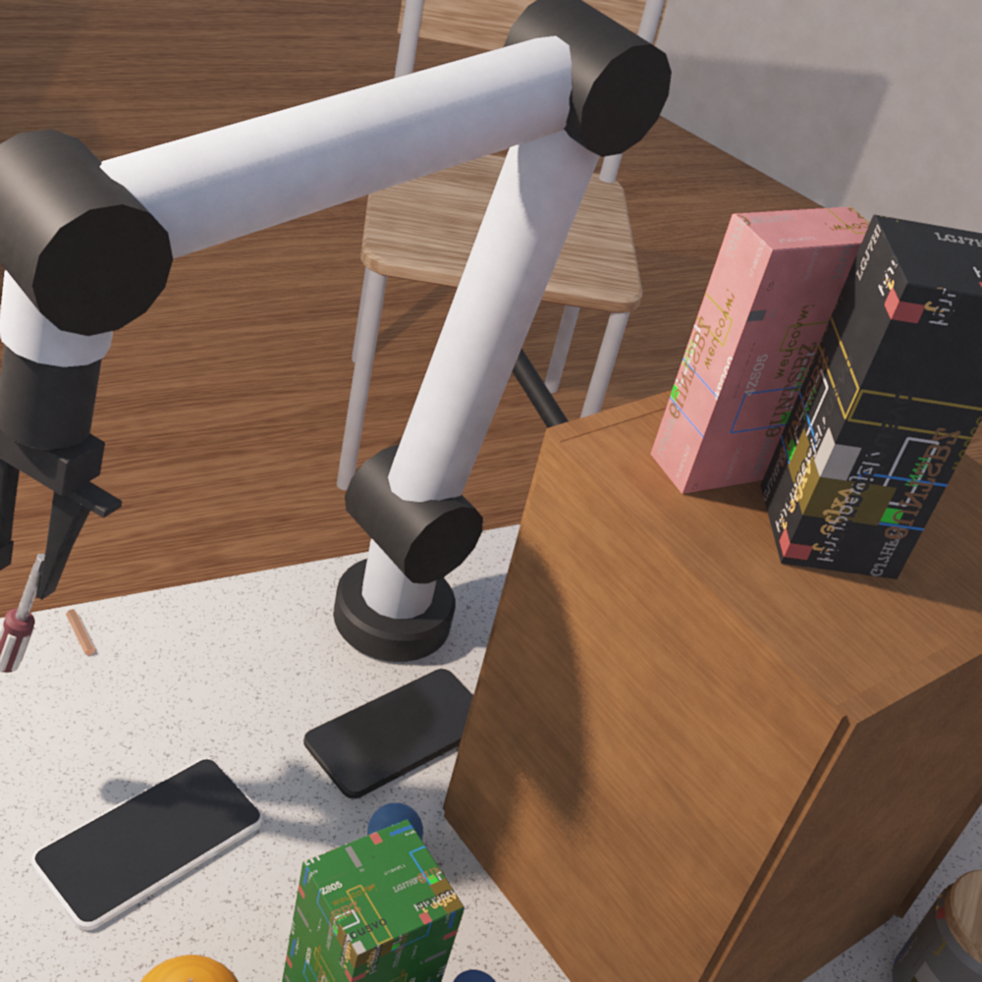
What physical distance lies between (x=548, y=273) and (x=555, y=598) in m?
0.271

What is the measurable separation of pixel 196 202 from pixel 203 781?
0.479 metres

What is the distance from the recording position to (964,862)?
3.715ft

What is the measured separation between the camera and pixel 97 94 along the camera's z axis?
10.602 ft

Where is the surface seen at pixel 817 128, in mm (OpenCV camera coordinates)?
(844, -938, 3464)

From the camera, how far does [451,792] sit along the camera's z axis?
1046 millimetres

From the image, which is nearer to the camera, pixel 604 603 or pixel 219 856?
pixel 604 603

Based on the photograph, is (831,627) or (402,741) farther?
(402,741)

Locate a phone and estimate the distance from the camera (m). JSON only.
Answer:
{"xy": [392, 734], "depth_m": 1.110}

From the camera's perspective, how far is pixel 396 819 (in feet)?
3.296

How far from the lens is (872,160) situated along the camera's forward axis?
133.47 inches

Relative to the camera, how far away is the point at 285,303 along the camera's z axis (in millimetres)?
2697

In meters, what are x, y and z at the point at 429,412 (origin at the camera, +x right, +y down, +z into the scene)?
(-0.049, -0.062, 1.059)

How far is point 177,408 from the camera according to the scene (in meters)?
2.379

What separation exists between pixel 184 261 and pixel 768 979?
2.144m

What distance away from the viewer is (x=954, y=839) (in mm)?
1006

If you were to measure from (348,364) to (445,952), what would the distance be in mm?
1861

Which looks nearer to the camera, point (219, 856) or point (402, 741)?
point (219, 856)
